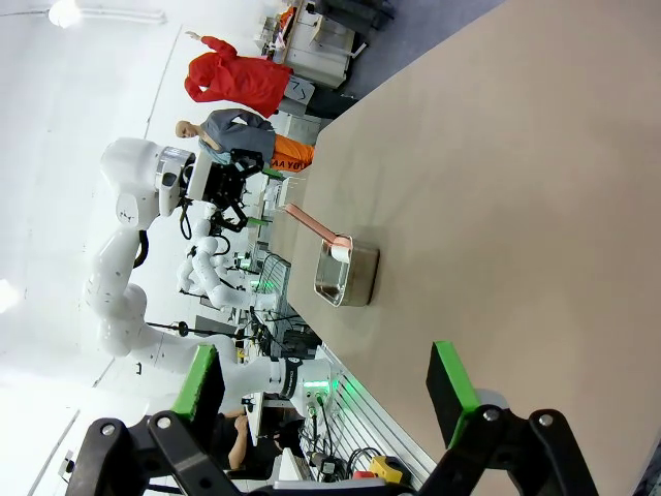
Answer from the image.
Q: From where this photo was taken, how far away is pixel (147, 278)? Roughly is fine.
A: 4.1 m
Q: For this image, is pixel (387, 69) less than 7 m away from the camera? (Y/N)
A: Y
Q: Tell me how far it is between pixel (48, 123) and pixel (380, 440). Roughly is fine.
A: 4.8 m
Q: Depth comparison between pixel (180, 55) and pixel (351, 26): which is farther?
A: Pixel (180, 55)
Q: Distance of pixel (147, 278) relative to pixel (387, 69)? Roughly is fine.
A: 3.4 m
